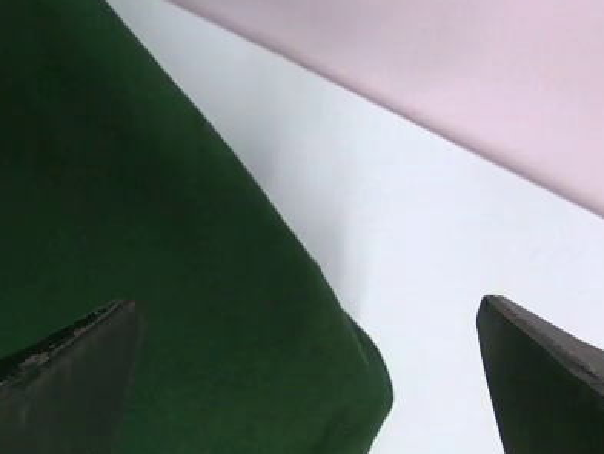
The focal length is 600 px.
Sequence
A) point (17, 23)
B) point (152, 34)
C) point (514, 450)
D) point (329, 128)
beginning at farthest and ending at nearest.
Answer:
1. point (329, 128)
2. point (152, 34)
3. point (17, 23)
4. point (514, 450)

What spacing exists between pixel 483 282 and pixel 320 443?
111 millimetres

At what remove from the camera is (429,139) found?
0.26 metres

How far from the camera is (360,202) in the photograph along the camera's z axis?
0.774 ft

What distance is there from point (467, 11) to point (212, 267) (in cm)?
11.0

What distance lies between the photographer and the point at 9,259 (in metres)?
0.17

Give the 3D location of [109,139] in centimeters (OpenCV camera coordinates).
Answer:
(-5.7, -2.6, 18.0)

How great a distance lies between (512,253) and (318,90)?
0.12 metres

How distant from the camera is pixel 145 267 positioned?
0.603ft

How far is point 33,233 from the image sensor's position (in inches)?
6.88

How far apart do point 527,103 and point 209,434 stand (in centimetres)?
16.3

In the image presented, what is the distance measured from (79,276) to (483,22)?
145 mm

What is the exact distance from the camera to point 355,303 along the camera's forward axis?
0.23 m

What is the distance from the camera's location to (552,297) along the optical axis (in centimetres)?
28.0

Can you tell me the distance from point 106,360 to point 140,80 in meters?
0.09

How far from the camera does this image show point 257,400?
18.9cm

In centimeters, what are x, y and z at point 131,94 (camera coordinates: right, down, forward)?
(-5.0, -3.9, 17.8)

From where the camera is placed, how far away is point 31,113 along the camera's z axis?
0.17 m

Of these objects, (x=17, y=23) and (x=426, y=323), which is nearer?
(x=17, y=23)

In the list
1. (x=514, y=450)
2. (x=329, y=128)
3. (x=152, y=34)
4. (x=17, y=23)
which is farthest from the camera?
(x=329, y=128)

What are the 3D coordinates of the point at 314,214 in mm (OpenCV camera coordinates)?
(5, -5, 226)

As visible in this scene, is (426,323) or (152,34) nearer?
(152,34)
